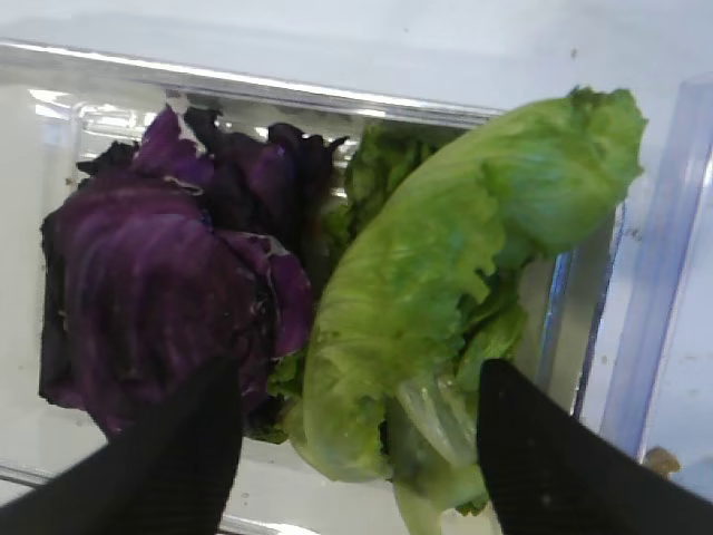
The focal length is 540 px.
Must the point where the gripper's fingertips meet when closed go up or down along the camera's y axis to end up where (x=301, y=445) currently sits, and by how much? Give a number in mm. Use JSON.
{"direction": "down", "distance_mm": 38}

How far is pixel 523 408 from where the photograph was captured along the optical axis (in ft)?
0.31

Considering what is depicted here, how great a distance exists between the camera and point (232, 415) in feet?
0.37

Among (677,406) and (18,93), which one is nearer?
(677,406)

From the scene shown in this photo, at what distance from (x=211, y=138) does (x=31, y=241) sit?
0.329ft

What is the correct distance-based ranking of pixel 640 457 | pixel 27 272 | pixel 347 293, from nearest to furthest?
pixel 347 293 < pixel 640 457 < pixel 27 272

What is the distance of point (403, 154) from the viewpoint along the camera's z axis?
177 mm

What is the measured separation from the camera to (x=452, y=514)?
7.05 inches

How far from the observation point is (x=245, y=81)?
17.7 cm

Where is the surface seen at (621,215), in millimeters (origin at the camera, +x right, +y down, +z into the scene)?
(88, -12, 184)

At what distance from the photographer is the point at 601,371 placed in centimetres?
19.6

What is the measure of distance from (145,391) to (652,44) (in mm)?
202

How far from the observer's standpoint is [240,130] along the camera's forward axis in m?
0.19

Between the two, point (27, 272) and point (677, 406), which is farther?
point (27, 272)

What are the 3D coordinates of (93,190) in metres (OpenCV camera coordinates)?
(-0.084, -0.019, 0.173)

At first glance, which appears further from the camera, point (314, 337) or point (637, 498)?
point (314, 337)

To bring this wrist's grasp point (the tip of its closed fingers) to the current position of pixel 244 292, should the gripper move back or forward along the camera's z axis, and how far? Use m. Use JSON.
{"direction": "forward", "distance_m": 0.044}

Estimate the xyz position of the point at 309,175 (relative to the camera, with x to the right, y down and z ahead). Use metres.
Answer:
(-0.017, -0.025, 0.182)

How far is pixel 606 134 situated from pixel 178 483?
11.4 centimetres

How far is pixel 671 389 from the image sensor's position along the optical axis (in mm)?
193

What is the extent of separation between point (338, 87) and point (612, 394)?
14.8 centimetres

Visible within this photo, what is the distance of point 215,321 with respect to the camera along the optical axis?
17.0 cm

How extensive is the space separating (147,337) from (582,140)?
0.466 feet

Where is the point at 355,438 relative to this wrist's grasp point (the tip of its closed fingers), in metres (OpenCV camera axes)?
(-0.001, 0.027, 0.054)

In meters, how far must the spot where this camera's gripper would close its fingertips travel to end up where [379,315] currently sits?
0.03

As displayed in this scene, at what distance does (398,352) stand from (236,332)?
0.174ft

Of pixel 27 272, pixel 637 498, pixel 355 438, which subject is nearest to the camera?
pixel 637 498
